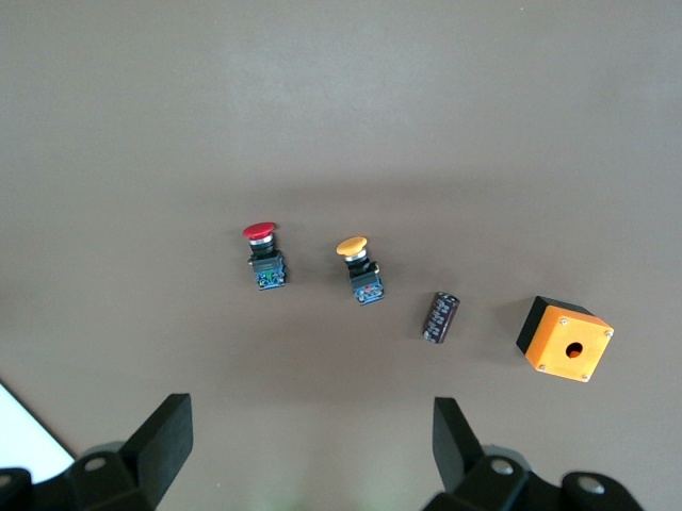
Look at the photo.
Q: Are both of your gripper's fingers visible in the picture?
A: Yes, both are visible.
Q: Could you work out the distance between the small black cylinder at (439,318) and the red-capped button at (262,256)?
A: About 23.6 cm apart.
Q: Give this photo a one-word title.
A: Components
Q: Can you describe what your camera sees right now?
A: A few small parts are spread out on a plain grey surface: two push buttons with coloured caps, a dark cylinder and a box with a hole in its face. My black gripper fingers show at the bottom of the view, and there is a bright patch in the lower left corner.
